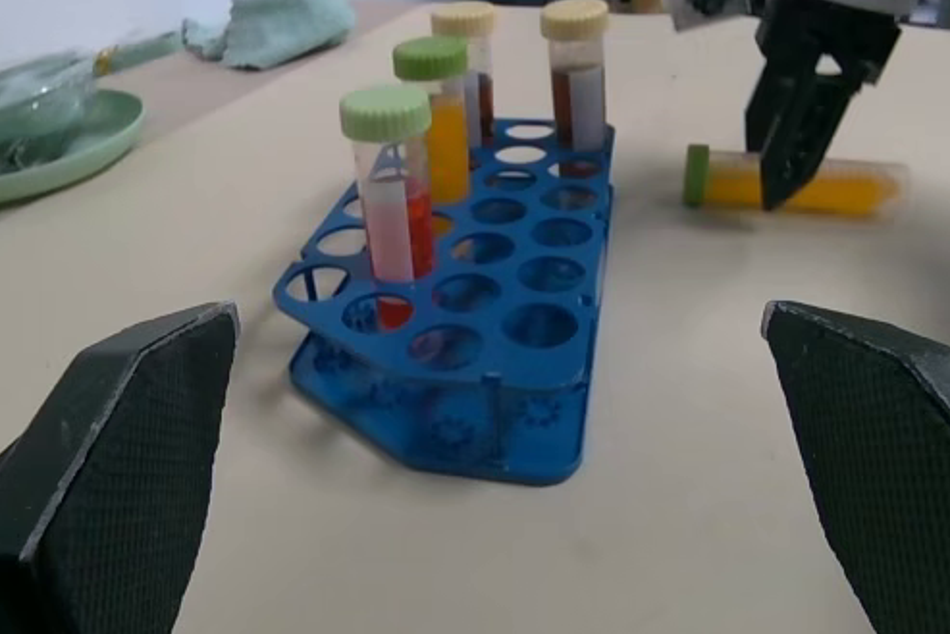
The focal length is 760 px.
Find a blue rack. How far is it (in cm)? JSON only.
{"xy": [505, 415], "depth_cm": 27.1}
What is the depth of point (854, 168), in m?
0.403
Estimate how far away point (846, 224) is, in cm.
39.7
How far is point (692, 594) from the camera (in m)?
0.222
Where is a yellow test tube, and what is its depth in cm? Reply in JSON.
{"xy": [721, 178], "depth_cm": 42.0}
